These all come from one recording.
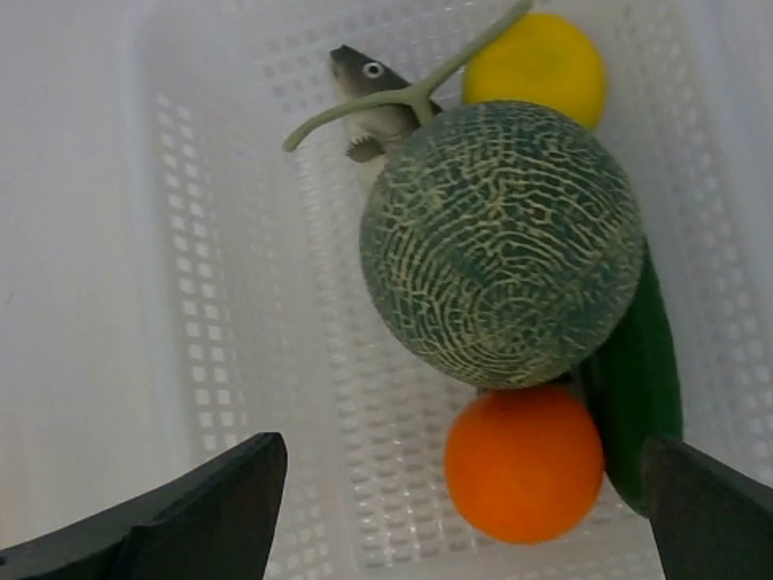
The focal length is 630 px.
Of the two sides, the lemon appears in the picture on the right.
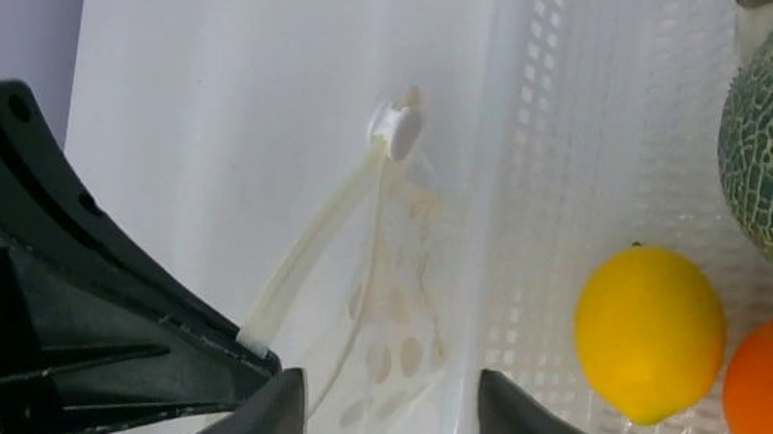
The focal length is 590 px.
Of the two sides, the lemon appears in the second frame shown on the right.
